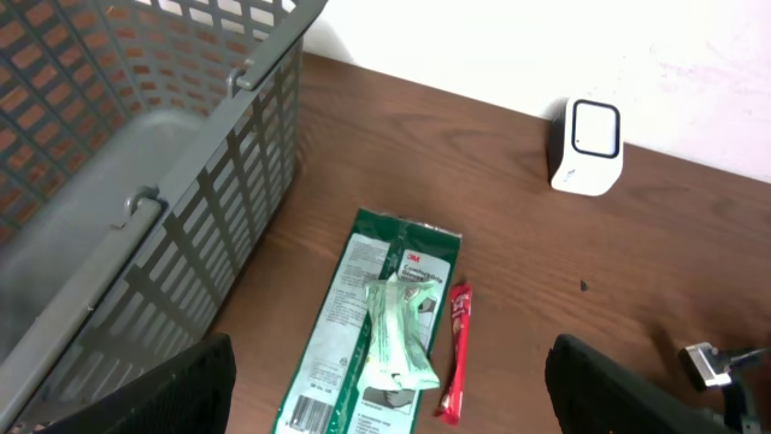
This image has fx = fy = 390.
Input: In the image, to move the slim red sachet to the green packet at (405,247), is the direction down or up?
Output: up
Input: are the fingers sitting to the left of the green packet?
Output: Yes.
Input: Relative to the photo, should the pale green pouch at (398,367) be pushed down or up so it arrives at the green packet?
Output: up
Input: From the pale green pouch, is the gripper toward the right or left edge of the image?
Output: left
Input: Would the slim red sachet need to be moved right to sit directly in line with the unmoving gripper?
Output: No.
